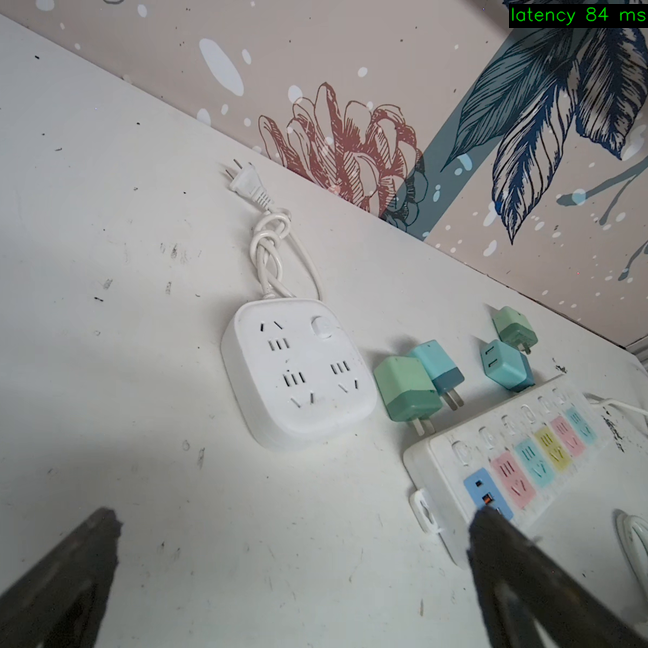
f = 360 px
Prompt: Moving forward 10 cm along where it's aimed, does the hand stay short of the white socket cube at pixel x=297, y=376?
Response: yes

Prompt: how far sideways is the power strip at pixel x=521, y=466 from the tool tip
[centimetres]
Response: right: 19.0 cm

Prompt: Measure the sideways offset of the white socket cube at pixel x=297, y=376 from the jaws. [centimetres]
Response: right: 0.6 cm

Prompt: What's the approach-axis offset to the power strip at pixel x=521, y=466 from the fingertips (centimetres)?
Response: 15.0 cm

